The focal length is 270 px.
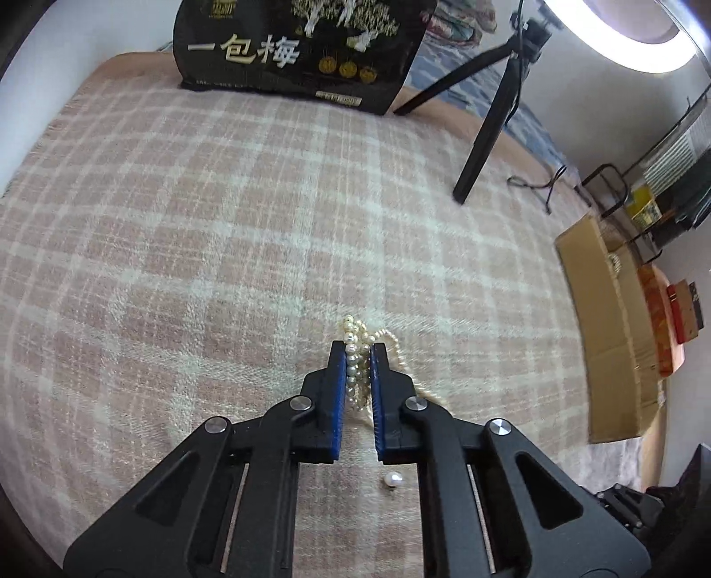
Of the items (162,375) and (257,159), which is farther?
(257,159)

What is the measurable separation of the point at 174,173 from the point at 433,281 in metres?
0.195

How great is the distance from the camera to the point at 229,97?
0.198 m

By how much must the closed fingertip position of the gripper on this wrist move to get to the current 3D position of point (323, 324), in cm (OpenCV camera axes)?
(-1.7, -1.2, 1.4)

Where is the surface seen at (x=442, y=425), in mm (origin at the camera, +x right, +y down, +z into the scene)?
(25, 41, 67)

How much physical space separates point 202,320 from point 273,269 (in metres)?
0.048

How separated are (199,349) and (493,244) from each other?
0.235m

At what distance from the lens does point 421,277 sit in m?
0.178

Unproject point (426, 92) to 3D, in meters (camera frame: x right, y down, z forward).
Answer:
(0.078, -0.207, 0.243)

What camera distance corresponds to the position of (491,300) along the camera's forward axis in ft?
0.628

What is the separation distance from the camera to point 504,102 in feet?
0.580

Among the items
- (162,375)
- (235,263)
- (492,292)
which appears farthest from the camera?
(492,292)

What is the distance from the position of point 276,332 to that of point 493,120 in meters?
0.241

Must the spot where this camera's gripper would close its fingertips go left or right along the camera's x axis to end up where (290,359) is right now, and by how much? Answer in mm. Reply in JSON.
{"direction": "left", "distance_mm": 32}

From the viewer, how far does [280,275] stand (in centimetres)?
14.7

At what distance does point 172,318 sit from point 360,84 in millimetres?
251

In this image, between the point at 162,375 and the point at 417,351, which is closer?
the point at 162,375

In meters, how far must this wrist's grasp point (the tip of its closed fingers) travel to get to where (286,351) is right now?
0.035

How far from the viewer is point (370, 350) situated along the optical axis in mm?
118

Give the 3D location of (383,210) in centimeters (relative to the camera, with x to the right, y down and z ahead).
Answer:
(2.0, -5.0, 19.2)

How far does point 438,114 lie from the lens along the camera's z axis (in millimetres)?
302

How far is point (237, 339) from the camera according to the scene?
12.6 centimetres

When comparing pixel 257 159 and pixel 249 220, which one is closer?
pixel 249 220

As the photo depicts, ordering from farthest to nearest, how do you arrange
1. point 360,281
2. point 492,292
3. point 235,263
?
point 492,292
point 360,281
point 235,263

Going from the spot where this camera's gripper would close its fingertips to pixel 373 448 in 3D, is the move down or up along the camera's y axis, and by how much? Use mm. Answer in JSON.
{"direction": "down", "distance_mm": 53}

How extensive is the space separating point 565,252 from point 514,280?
0.119 metres

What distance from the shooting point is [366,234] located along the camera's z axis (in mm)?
178
